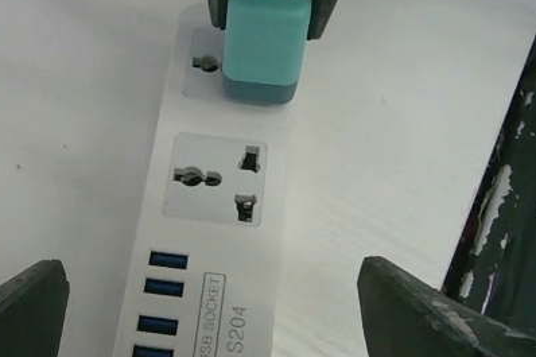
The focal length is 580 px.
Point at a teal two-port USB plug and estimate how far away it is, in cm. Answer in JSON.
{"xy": [263, 15], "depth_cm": 17.7}
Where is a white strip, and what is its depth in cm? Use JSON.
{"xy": [213, 183], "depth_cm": 20.9}
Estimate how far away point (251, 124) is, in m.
0.218
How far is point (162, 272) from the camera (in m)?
0.190
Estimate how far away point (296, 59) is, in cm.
19.1
